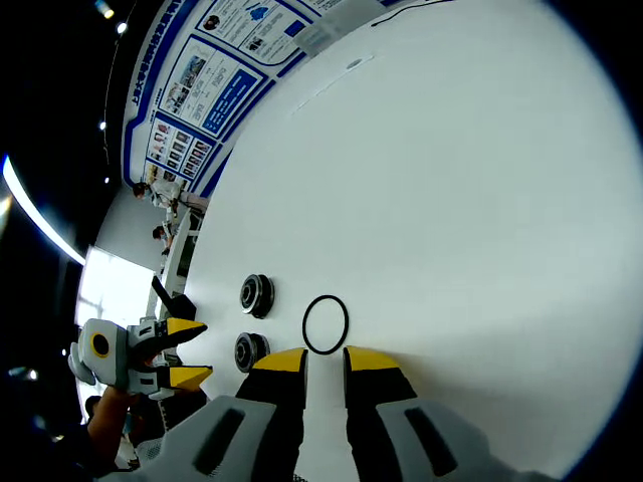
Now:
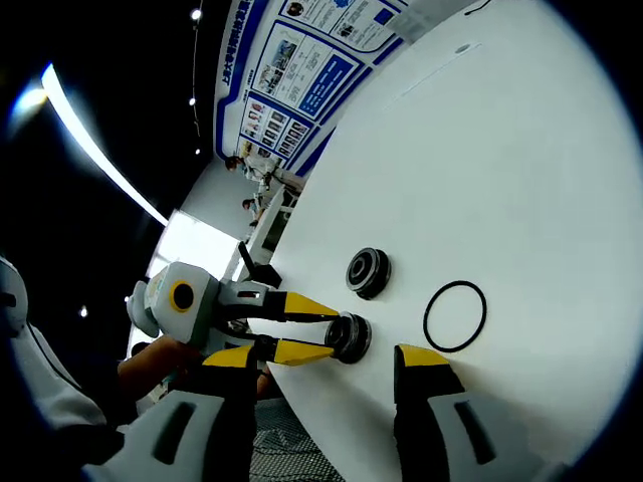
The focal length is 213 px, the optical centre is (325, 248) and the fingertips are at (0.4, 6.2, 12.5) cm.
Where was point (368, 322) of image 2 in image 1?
[265, 338]
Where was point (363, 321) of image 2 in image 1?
[260, 338]
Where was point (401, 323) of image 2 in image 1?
[288, 336]
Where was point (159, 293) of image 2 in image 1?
[84, 345]
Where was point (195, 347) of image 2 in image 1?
[123, 388]
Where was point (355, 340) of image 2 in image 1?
[255, 355]
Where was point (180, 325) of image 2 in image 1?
[106, 370]
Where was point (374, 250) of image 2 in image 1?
[257, 276]
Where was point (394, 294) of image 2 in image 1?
[280, 311]
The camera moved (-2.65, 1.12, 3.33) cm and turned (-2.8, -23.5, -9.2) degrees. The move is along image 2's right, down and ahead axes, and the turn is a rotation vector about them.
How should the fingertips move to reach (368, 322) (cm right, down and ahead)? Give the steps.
Match in image 1: (265, 338)
Lens distortion: too large to triangulate
Depth ~ 16.7 cm
Right of the camera ~ 3.5 cm
Down from the camera ~ 6.2 cm
From the fingertips = (right, down, depth) - fingertips = (3.5, 6.2, 16.7) - (0.4, 6.2, 12.5) = (3.1, 0.0, 4.2) cm
Would closing now pinch that exact spot? no
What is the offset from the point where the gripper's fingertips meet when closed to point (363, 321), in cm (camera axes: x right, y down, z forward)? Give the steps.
Match in image 1: (260, 338)
Lens distortion: too large to triangulate
Depth ~ 16.3 cm
Right of the camera ~ 3.0 cm
Down from the camera ~ 5.9 cm
From the fingertips = (right, down, depth) - fingertips = (3.0, 5.9, 16.3) - (0.4, 6.2, 12.5) = (2.6, -0.3, 3.8) cm
Would closing now pinch that exact spot? no
